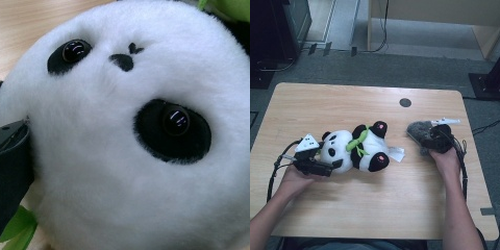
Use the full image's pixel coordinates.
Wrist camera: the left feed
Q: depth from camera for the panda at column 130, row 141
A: 7.6 cm.
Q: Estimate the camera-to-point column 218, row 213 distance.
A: 7.6 cm.
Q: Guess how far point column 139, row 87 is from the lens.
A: 7.9 cm.
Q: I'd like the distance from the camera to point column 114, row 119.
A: 7.7 cm.
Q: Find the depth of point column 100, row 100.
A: 8.1 cm.
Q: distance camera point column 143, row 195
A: 7.5 cm.
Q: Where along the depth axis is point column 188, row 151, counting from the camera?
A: 7.7 cm.
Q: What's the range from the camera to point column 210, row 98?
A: 7.5 cm.
